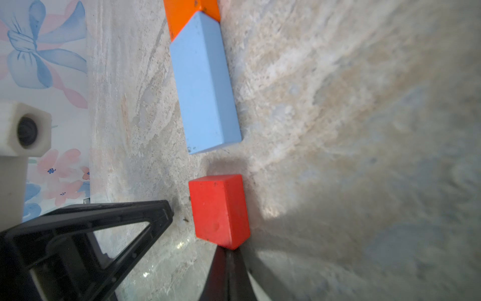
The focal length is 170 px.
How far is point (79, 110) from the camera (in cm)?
36.8
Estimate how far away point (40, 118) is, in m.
0.115
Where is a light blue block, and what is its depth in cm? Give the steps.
Pixel: (198, 54)
Edge pixels: (190, 19), (215, 149)
Apparent size = √((215 - 190)² + (149 - 19)²) = 132 px
True size ≈ 6.1 cm
Distance = focal length × true size / apparent size = 170 × 6.1 / 132 = 7.9 cm
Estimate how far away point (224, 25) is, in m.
0.088
